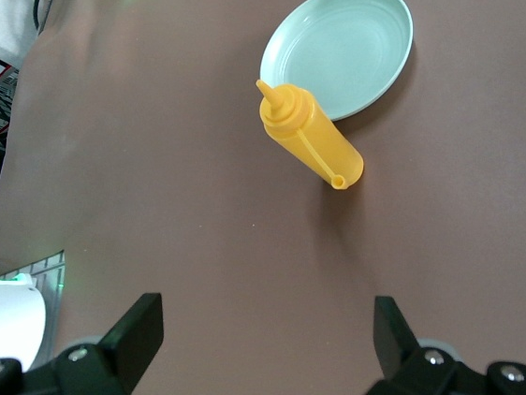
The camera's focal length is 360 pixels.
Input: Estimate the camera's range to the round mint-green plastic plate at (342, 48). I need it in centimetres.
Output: 45.9 centimetres, roughly.
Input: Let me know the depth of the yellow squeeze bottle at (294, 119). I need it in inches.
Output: About 10.6 inches from the camera.
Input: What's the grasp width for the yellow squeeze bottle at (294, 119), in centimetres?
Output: Maybe 4.2 centimetres.
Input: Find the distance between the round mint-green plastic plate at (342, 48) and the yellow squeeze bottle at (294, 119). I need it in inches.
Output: Approximately 9.1 inches.
